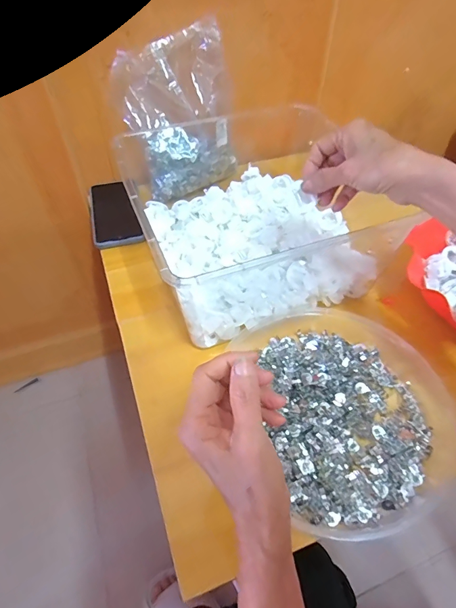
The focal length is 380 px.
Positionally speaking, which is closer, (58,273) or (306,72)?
(306,72)

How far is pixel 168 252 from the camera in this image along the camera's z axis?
0.504 meters

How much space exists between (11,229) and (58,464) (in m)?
0.564

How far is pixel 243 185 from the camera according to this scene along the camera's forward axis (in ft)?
1.899

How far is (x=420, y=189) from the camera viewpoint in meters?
0.316

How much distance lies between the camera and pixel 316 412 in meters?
0.395

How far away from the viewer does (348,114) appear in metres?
0.795

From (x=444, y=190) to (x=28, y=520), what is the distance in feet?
3.206

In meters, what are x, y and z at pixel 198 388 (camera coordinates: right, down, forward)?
(-0.020, 0.057, 0.257)

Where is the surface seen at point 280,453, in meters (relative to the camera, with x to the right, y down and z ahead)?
(0.050, 0.142, 0.361)

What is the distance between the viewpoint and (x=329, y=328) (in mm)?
467

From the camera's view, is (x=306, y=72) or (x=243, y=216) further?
(x=306, y=72)

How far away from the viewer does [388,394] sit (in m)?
0.417

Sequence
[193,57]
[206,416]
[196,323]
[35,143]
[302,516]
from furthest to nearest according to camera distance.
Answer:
[35,143] > [193,57] > [196,323] > [302,516] > [206,416]

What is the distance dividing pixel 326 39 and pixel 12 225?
2.059 feet

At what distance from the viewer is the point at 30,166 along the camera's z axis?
659 millimetres

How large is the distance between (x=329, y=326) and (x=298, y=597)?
28.4 centimetres

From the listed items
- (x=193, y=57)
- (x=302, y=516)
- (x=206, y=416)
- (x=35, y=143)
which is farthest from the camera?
(x=35, y=143)

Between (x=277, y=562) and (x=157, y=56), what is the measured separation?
1.957 feet

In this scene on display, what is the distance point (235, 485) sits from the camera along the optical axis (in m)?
0.235

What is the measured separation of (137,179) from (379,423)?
0.542 meters

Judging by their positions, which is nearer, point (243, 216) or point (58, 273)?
point (243, 216)

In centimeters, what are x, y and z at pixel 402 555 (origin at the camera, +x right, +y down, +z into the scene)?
(34.4, 49.4, 74.8)
